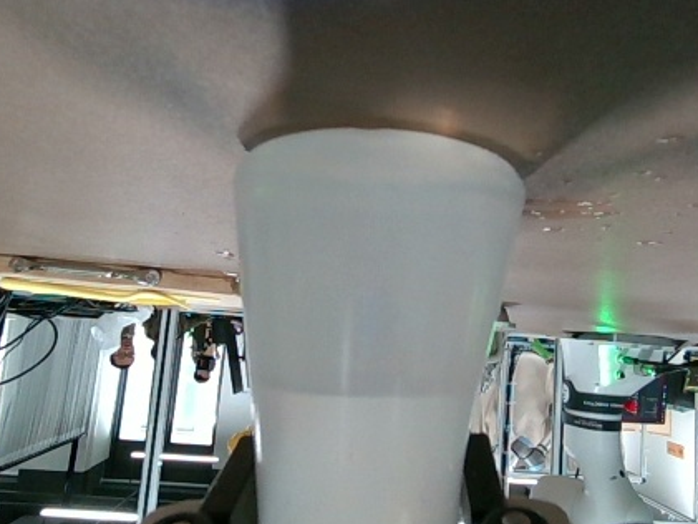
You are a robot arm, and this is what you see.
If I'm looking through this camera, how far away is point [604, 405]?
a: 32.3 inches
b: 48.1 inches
b
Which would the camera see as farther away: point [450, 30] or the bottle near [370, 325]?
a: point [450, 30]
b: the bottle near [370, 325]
b
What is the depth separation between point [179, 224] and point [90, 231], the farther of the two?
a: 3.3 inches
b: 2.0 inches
b
